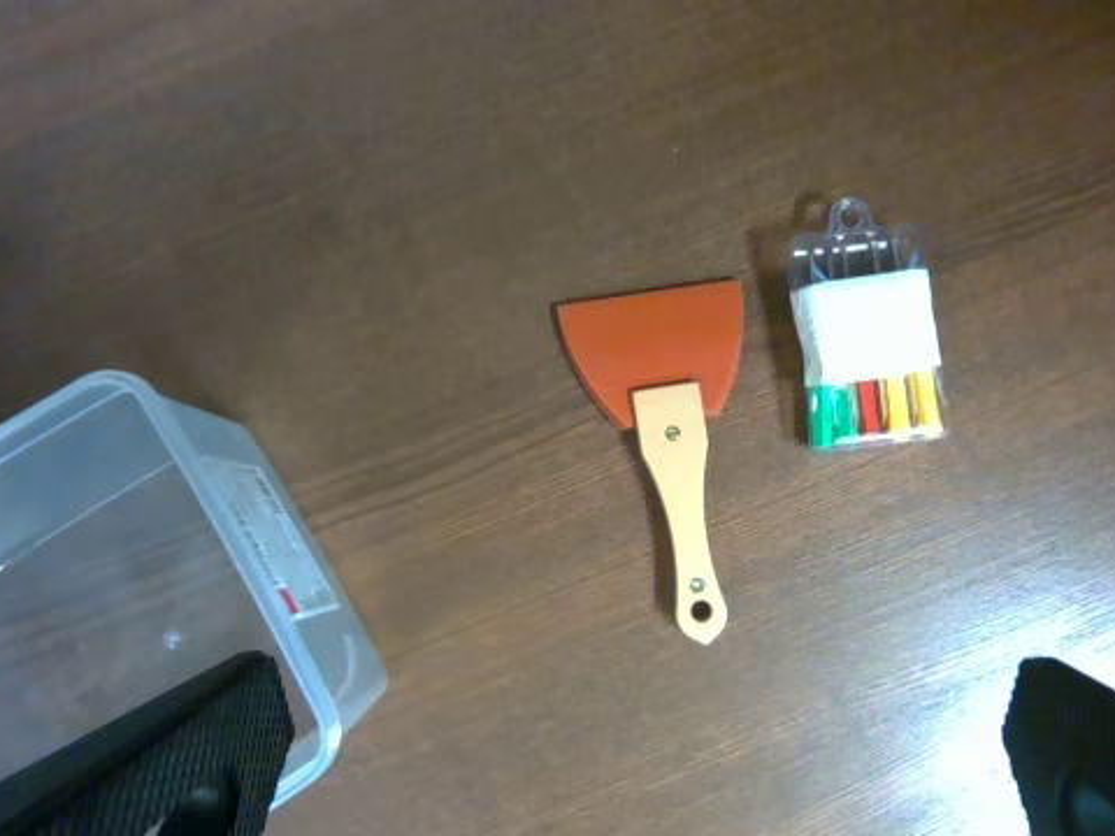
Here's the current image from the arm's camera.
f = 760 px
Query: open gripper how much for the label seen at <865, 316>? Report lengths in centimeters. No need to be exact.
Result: I'd say 7 cm.
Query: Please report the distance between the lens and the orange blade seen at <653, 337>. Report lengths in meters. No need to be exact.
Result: The camera is 0.39 m from the orange blade seen at <653, 337>.
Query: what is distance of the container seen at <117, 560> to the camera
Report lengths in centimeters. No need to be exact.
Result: It's about 39 cm away.
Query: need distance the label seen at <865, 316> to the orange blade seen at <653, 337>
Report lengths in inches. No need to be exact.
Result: I'd say 4 in.
